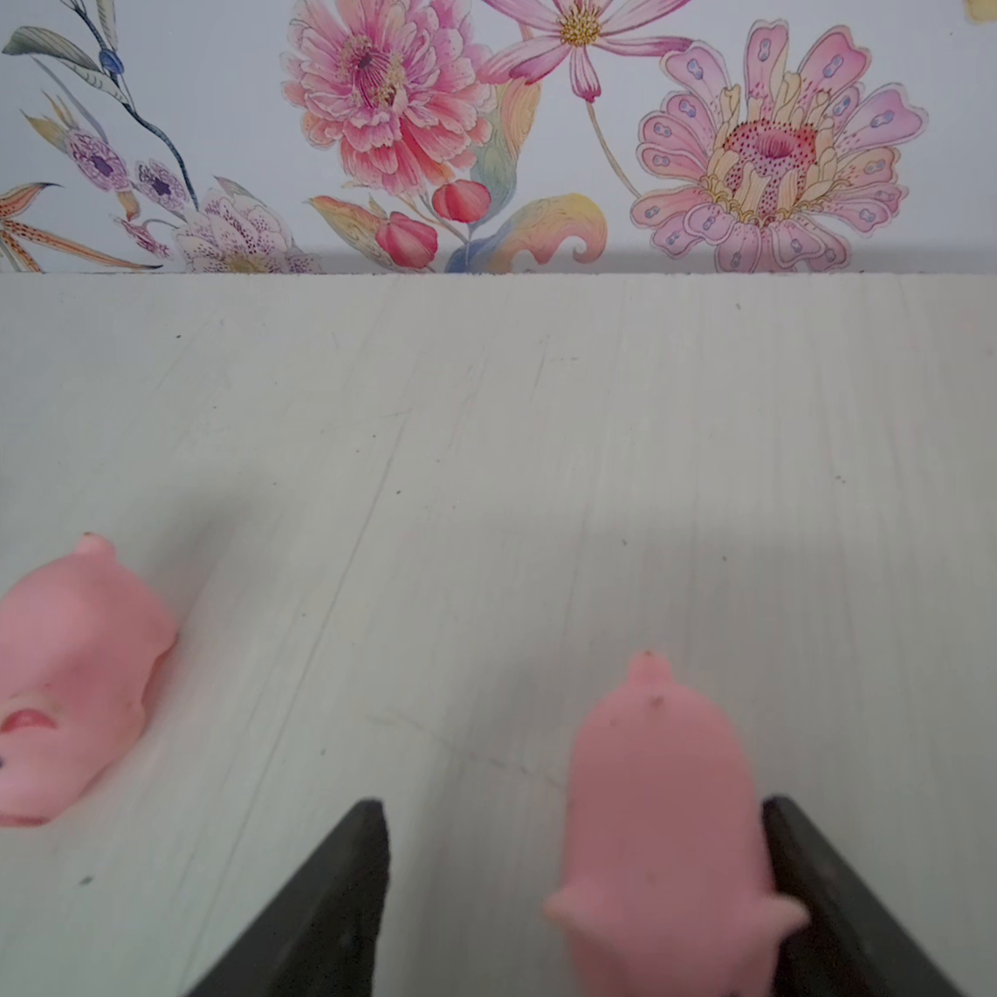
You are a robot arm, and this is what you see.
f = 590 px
The lateral correction needed for the pink pig at [32, 718] is to the left.
The depth of the pink pig at [32, 718] is 10 cm.
